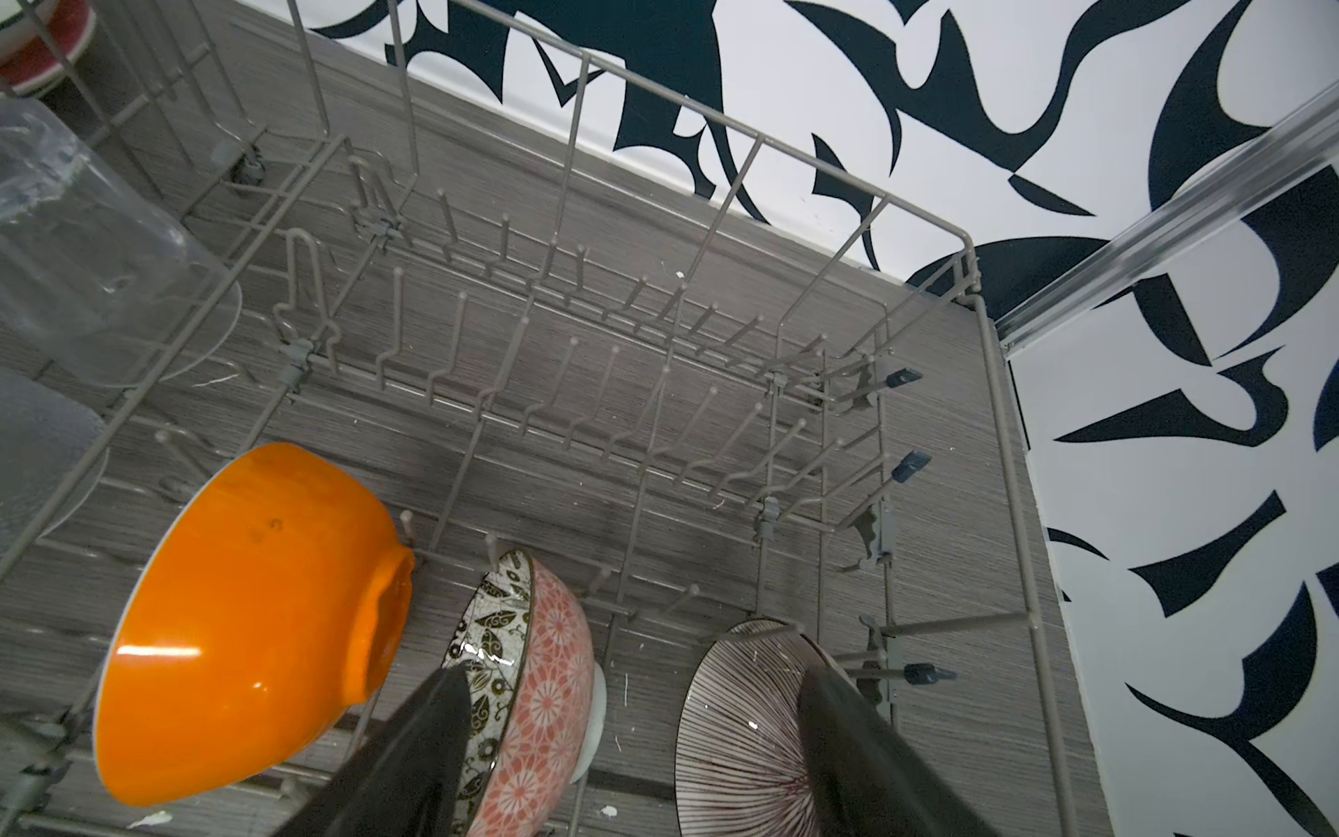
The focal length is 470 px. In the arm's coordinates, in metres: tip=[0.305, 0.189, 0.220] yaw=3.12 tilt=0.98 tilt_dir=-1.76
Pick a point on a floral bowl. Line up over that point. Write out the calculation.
Floral bowl: pixel (535, 674)
Spot straight below the gripper: (587, 693)
Gap right in the image ≈ -0.021 m
Gap up in the image ≈ 0.006 m
Image right, in the arm's axes = (cos(yaw), sin(yaw)) = (cos(3.12), sin(3.12)) = (-1.000, 0.022)
Image up, in the arm's axes = (-sin(yaw), cos(yaw)) = (-0.022, -1.000)
Move = gap right · image right + gap up · image up = -0.021 · (-1.000, 0.022) + 0.006 · (-0.022, -1.000) = (0.021, -0.006) m
Goal = tip + move = (0.305, 0.189) + (0.021, -0.006) = (0.326, 0.183) m
Distance to move = √(0.021² + (-0.006)²) = 0.022 m
Lined up before moving (within 0.02 m)? 0.022 ≥ 0.02, so no
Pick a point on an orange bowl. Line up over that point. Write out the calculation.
Orange bowl: pixel (245, 622)
Spot straight below the gripper: (587, 693)
Gap right in the image ≈ -0.106 m
Gap up in the image ≈ 0.017 m
Image right, in the arm's axes = (cos(yaw), sin(yaw)) = (cos(3.12), sin(3.12)) = (-1.000, 0.022)
Image up, in the arm's axes = (-sin(yaw), cos(yaw)) = (-0.022, -1.000)
Move = gap right · image right + gap up · image up = -0.106 · (-1.000, 0.022) + 0.017 · (-0.022, -1.000) = (0.106, -0.019) m
Goal = tip + move = (0.305, 0.189) + (0.106, -0.019) = (0.411, 0.170) m
Distance to move = √(0.106² + (-0.019)²) = 0.108 m
Lined up before moving (within 0.02 m)? 0.108 ≥ 0.02, so no
